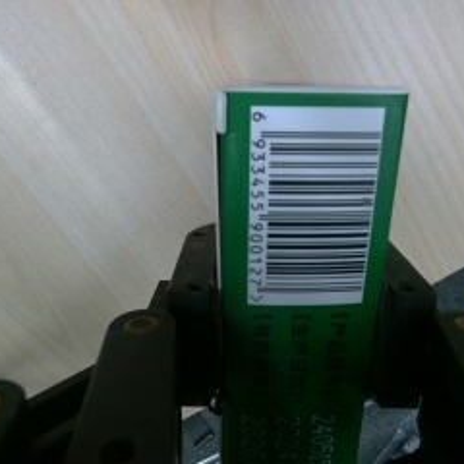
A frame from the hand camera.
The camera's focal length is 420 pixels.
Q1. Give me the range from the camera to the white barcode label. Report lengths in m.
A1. 0.068

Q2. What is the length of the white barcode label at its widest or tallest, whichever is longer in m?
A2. 0.035

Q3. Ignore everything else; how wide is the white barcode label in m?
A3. 0.021

